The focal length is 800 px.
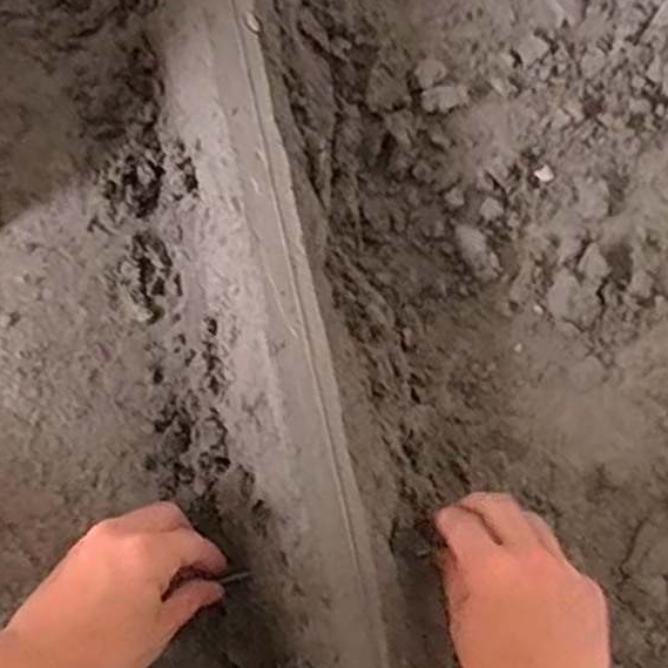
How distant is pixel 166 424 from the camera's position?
19.84 inches

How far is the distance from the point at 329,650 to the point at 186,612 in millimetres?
81

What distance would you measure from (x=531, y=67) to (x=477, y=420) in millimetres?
260

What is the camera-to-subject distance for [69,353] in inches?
20.54

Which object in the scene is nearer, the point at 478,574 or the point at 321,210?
the point at 478,574

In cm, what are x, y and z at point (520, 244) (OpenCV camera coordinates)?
(12.6, -6.0, 54.1)

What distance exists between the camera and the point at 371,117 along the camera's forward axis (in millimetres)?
566

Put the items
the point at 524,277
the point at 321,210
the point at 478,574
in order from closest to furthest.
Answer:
the point at 478,574, the point at 321,210, the point at 524,277

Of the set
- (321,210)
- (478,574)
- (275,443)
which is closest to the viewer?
(478,574)

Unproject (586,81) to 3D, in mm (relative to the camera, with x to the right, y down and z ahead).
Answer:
(179, -179, 571)

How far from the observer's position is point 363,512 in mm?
422

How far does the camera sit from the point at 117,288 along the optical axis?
1.730 feet

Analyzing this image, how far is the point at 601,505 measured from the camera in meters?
0.499

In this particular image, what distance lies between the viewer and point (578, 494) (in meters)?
0.501

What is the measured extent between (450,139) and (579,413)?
0.208 meters

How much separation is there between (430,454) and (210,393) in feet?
0.461

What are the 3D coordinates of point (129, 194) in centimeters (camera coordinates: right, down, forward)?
(-13.7, -9.3, 53.8)

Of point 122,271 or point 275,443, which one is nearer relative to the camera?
point 275,443

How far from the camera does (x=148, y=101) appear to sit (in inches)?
21.46

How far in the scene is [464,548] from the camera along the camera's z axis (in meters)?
0.410

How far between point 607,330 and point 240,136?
26.6 centimetres

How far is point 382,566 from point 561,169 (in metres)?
0.307

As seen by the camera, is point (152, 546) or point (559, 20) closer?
point (152, 546)
